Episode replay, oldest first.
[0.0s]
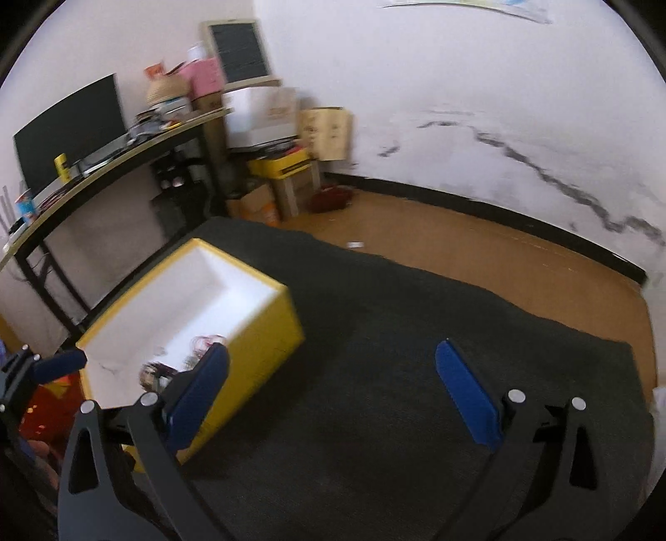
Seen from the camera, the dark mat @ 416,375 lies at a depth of 0.306 meters.
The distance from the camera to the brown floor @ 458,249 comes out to 1.161 meters.
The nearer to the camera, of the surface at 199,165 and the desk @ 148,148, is the desk @ 148,148.
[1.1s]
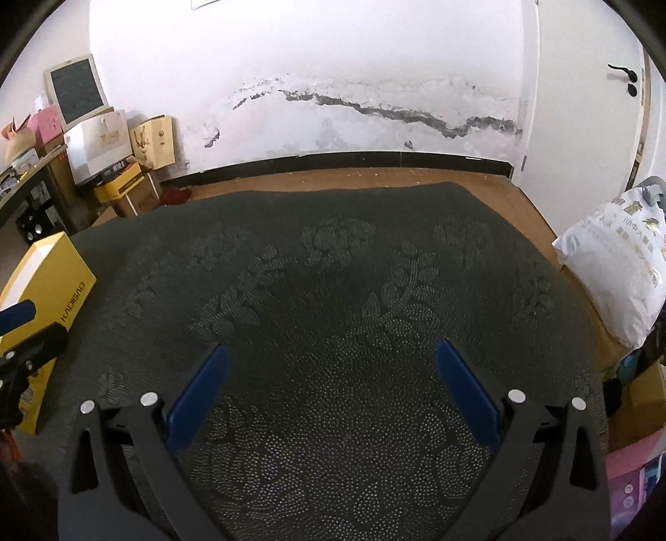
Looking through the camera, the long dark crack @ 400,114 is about 1.219 meters away.
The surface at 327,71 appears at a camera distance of 1.059 meters.
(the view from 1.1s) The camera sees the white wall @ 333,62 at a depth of 1.019 meters.
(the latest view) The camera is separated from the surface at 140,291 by 0.267 meters.
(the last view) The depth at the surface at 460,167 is 1.400 meters.
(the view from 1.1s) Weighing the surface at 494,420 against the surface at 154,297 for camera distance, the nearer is the surface at 494,420.
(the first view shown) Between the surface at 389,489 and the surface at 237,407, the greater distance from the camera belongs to the surface at 237,407.
